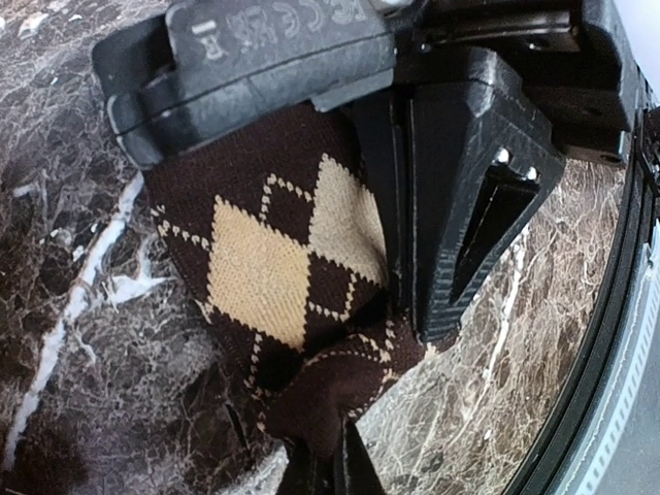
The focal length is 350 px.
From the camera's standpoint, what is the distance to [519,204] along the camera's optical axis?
0.340 ft

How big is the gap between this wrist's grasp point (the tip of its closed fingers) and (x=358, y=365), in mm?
22

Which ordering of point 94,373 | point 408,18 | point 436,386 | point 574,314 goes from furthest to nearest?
point 574,314
point 436,386
point 94,373
point 408,18

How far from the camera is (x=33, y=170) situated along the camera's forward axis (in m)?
0.096

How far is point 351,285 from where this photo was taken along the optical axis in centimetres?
11.7

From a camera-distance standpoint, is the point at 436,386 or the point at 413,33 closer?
the point at 413,33

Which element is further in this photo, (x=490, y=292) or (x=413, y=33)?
(x=490, y=292)

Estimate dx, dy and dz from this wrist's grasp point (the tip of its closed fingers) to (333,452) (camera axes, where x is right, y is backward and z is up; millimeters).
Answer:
(1, 18, 5)

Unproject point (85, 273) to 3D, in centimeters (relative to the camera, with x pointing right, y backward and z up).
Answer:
(-7.8, -9.9, -0.8)

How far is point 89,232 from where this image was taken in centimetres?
10.2

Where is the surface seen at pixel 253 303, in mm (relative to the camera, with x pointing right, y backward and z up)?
(-21, -106, -17)

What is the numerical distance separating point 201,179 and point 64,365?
0.078m

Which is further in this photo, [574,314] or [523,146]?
[574,314]

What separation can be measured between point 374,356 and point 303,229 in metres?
0.046

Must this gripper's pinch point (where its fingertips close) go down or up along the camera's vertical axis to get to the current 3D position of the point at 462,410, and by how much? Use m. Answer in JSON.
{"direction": "down", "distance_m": 0.022}

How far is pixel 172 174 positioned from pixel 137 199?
0.083 feet

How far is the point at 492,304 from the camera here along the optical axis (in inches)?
6.14

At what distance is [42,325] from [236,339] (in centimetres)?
6.8

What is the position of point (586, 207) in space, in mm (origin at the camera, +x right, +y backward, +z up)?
(191, -205, 30)

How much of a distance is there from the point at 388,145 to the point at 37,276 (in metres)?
0.121

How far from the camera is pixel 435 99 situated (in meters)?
0.077

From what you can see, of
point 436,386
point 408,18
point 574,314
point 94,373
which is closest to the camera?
point 408,18

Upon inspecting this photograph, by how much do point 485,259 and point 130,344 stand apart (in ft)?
0.389

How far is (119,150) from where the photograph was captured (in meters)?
0.109

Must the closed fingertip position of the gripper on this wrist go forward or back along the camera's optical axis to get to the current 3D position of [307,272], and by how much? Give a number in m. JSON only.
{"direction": "forward", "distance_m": 0.023}

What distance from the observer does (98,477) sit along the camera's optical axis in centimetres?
8.8

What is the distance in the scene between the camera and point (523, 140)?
8.2 centimetres
